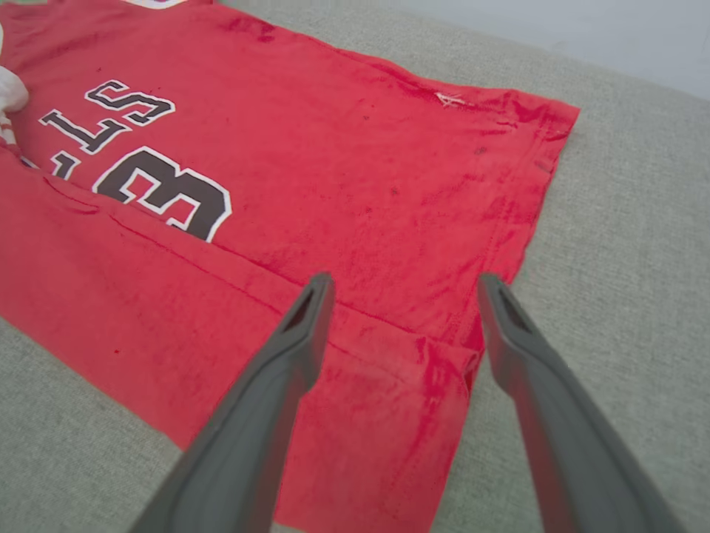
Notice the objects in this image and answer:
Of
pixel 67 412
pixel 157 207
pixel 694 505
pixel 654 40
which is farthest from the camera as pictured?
pixel 654 40

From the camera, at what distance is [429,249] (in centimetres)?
17.8

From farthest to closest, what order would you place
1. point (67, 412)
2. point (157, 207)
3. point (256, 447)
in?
point (157, 207)
point (67, 412)
point (256, 447)

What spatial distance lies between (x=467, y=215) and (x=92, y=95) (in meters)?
0.256

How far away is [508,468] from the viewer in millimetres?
138

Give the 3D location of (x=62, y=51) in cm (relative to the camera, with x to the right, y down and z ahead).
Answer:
(-21.6, -15.9, 28.2)

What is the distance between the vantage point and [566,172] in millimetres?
200

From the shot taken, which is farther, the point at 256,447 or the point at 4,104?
the point at 4,104

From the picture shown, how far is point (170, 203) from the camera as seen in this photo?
0.203 metres

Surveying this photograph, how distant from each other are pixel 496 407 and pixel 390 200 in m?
0.114

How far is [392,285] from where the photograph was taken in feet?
0.562

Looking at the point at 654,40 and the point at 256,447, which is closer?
the point at 256,447

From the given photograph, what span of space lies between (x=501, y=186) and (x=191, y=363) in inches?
6.75

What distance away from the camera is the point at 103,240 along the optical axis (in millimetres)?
192

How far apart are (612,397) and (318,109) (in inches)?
8.82

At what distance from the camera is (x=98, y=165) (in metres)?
0.222

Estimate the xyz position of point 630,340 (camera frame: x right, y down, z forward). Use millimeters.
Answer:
(128, 35, 154)

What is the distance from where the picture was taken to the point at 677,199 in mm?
187

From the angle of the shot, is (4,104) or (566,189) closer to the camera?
(566,189)

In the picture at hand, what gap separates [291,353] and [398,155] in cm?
15.7

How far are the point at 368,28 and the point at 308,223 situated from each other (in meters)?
0.200

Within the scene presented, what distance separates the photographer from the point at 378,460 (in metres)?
0.140

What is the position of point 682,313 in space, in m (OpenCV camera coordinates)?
(0.160, 0.023, 0.157)
